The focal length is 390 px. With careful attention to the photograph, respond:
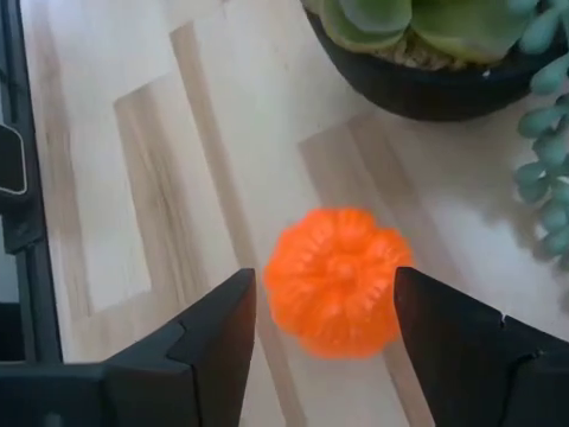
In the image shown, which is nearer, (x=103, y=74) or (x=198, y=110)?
(x=198, y=110)

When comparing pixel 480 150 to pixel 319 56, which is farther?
pixel 319 56

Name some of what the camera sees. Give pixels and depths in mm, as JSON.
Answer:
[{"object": "pumpkin", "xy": [338, 282], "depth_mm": 119}, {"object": "plant", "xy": [443, 48], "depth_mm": 101}]

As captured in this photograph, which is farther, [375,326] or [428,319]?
[375,326]

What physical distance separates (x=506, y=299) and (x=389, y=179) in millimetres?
63

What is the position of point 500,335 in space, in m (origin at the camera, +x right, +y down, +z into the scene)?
(0.037, 0.021, 0.065)

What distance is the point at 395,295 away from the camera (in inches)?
4.11

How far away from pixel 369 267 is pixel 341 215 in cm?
2.0

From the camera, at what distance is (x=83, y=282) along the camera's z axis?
0.194m

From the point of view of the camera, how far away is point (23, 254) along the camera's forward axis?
20.7cm

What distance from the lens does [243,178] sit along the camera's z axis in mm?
183

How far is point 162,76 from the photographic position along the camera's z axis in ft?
0.701

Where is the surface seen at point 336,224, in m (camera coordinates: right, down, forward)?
(0.017, 0.004, 0.126)

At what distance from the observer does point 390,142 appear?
16.5 centimetres

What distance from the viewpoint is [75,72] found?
23.5 cm

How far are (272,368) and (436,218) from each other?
8.9 centimetres

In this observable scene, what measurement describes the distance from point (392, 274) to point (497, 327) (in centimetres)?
5.1

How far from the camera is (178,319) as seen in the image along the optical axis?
0.074 meters
